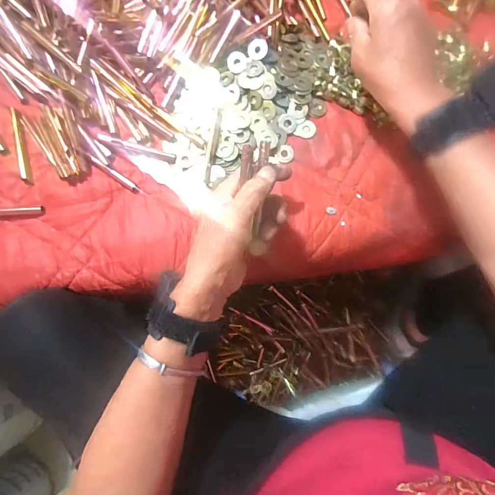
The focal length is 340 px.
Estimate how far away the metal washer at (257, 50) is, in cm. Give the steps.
Edges: (257, 38), (257, 60)
Physical size ≈ 2.6 cm
Size in pixels = 60 − 38 = 22 px
Distance from the camera = focal length × physical size / size in pixels = 340 × 2.6 / 22 = 40.2 cm
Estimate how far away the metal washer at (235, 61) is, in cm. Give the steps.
Edges: (236, 51), (236, 74)
Physical size ≈ 2.7 cm
Size in pixels = 74 − 51 = 23 px
Distance from the camera = focal length × physical size / size in pixels = 340 × 2.7 / 23 = 39.9 cm
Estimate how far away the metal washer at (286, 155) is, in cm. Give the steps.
Edges: (285, 144), (285, 163)
Physical size ≈ 2.2 cm
Size in pixels = 163 − 144 = 19 px
Distance from the camera = focal length × physical size / size in pixels = 340 × 2.2 / 19 = 39.4 cm
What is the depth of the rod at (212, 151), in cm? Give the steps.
Edges: (220, 108), (205, 184)
Physical size ≈ 8.7 cm
Size in pixels = √((220 − 205)² + (184 − 108)²) = 77 px
Distance from the camera = focal length × physical size / size in pixels = 340 × 8.7 / 77 = 38.4 cm
